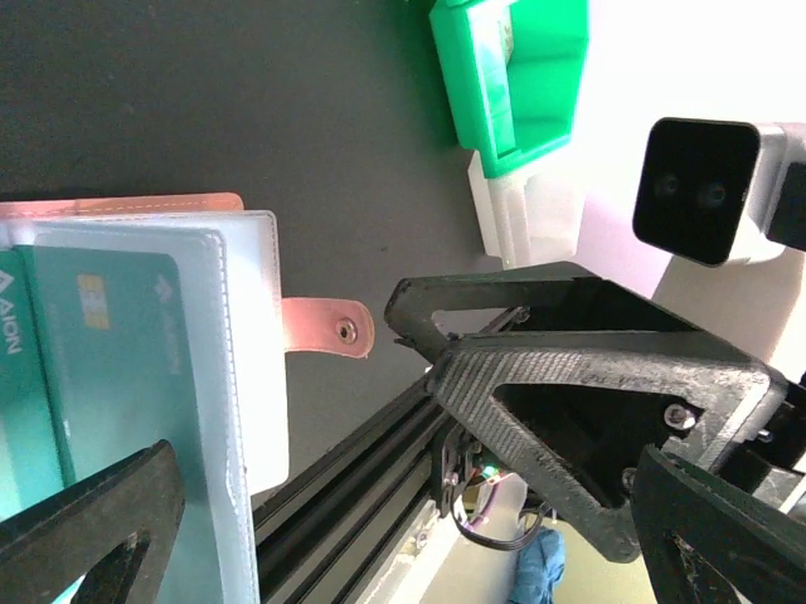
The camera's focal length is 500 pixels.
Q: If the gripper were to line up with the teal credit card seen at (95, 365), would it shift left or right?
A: Looks like left.
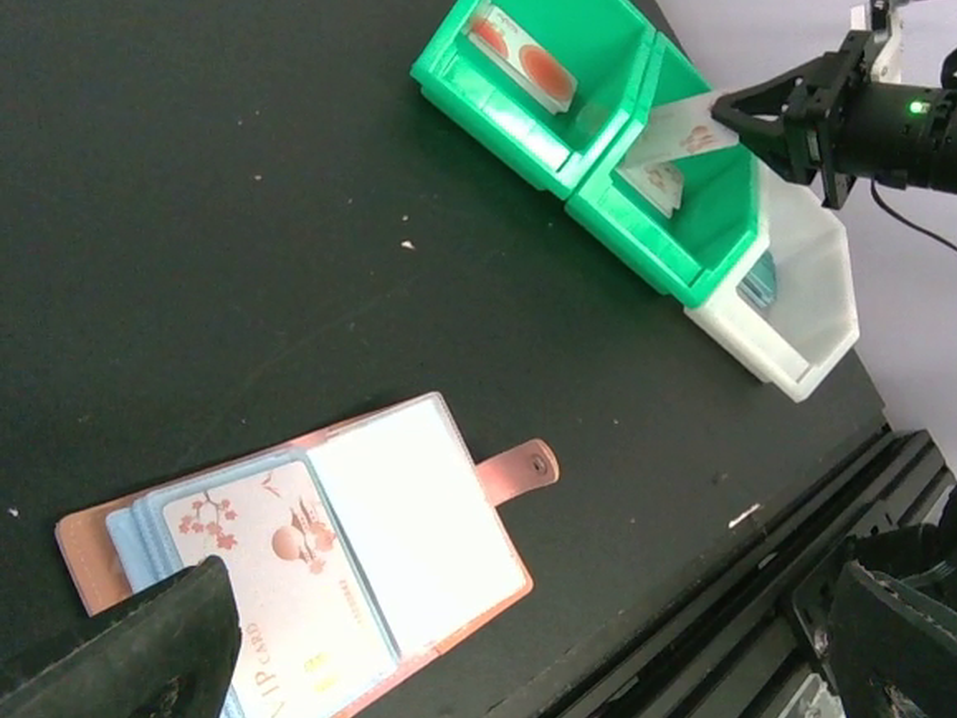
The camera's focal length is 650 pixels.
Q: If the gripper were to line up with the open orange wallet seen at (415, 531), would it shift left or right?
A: Looks like left.
